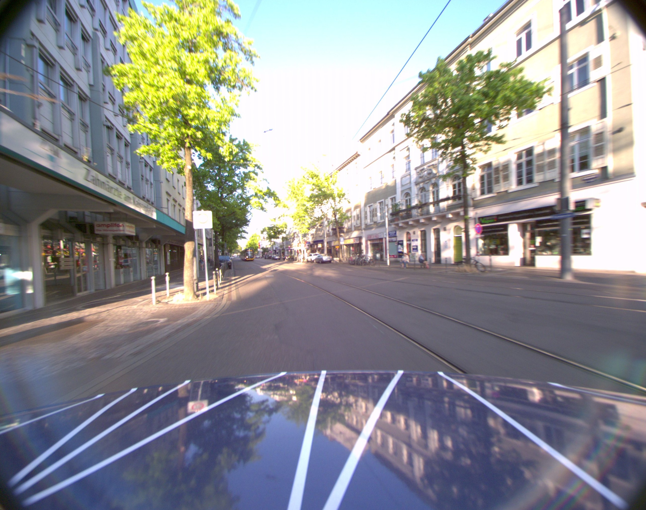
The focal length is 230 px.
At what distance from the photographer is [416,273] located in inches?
629

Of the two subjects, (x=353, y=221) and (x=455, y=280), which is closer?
(x=455, y=280)

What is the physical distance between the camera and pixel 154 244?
708 inches

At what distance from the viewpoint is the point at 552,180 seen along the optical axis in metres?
13.2

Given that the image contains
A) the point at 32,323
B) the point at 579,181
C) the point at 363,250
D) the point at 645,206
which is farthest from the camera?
the point at 363,250

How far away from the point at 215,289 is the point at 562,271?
16.0m

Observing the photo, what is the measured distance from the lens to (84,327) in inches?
220

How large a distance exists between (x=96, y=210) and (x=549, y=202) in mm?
21551

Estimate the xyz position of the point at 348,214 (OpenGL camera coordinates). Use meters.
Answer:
(3.86, 6.91, -36.11)

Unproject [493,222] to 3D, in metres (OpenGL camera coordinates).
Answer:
(12.07, 2.50, -16.22)

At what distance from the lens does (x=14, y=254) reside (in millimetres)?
6667

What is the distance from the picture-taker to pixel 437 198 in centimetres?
2090

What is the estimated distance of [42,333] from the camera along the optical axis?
17.1 ft

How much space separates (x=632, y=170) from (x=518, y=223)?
492cm

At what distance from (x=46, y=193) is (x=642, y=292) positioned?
18.9 meters

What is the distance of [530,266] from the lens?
49.1 feet

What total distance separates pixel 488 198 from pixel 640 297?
37.0 feet

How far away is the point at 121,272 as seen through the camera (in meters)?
13.4

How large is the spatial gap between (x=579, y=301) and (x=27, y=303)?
16.2 m

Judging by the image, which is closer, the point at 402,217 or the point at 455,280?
the point at 455,280

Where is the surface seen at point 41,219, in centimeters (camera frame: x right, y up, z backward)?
(-866, 117, -695)

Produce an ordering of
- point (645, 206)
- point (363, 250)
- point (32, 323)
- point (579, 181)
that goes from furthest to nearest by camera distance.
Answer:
point (363, 250) → point (579, 181) → point (645, 206) → point (32, 323)

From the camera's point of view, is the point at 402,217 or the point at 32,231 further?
the point at 402,217
